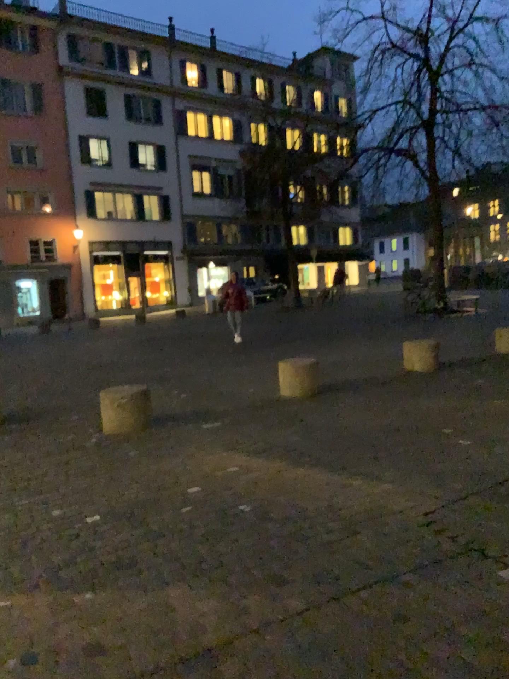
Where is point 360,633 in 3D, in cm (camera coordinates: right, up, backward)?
(40, -112, -209)

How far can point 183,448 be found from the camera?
4.75 meters

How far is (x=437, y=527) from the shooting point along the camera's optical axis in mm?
2998

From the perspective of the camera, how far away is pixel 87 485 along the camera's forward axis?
3986mm

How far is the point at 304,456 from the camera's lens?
14.4ft

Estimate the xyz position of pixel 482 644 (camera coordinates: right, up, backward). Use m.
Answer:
(0.80, -1.09, -1.98)

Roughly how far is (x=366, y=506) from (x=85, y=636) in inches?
68.9

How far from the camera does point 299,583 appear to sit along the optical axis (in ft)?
8.12

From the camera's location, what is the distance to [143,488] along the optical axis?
3834 millimetres

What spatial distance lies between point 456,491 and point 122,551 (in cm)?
204

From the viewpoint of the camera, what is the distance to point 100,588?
2.56m

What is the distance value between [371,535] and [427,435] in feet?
6.70

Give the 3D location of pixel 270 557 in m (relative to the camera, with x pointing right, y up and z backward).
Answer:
(0.08, -1.09, -2.74)

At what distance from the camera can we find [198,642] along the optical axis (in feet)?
6.88

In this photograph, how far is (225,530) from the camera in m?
3.07
